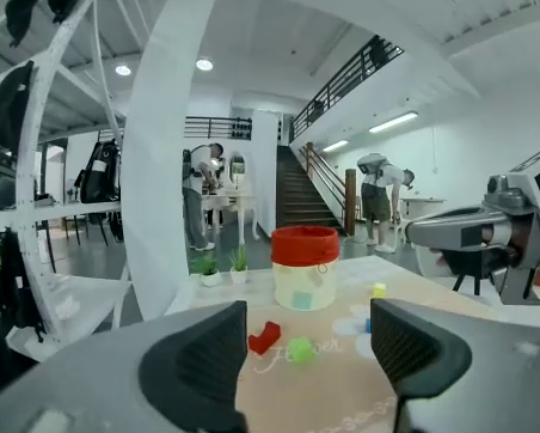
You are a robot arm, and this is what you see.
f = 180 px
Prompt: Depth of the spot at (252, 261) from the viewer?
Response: The spot at (252, 261) sits about 2.211 m away.

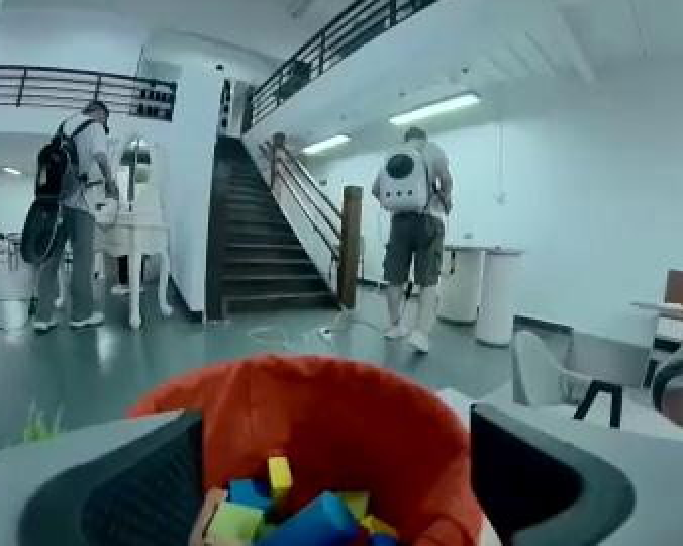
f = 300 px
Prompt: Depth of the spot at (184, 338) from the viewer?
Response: The spot at (184, 338) sits about 1.994 m away.

